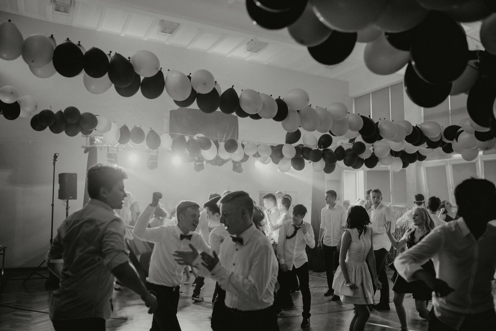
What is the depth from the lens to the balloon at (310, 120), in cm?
506.2
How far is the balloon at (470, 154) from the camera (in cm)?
617.2
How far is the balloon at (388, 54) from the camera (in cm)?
262.1
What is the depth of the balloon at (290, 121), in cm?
505.5
